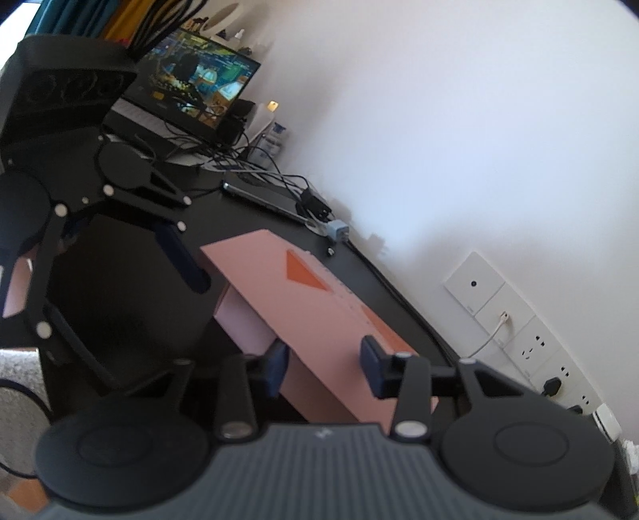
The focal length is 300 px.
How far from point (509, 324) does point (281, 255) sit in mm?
460

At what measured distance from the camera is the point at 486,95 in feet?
1.494

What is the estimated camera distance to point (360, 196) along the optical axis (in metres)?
0.632

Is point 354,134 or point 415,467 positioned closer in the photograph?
point 415,467

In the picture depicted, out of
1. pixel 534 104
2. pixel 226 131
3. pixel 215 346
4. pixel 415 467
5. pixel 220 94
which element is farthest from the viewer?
pixel 226 131

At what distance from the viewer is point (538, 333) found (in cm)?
41.9

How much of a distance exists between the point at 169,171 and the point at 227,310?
0.300 metres

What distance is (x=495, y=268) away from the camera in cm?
47.3

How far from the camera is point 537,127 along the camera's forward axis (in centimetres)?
40.3

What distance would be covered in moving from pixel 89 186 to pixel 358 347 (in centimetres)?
18.0

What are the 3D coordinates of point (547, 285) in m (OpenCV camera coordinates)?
(0.404, 0.022, 0.415)

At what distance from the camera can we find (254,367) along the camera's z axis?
0.329 ft

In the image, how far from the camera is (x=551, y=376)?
397 millimetres

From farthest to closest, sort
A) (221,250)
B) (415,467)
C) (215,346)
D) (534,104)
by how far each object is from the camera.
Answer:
1. (534,104)
2. (215,346)
3. (221,250)
4. (415,467)

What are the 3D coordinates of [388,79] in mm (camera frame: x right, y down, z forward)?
(159, -455, 575)

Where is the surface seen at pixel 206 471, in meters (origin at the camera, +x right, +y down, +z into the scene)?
(-0.019, 0.033, 0.039)

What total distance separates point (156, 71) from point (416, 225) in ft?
2.430

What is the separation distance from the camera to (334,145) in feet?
2.175

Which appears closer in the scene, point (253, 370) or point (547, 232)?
point (253, 370)

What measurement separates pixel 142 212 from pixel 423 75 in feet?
2.118

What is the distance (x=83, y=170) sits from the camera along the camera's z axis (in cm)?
12.2

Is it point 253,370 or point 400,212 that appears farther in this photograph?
point 400,212

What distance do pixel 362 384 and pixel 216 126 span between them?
689 millimetres
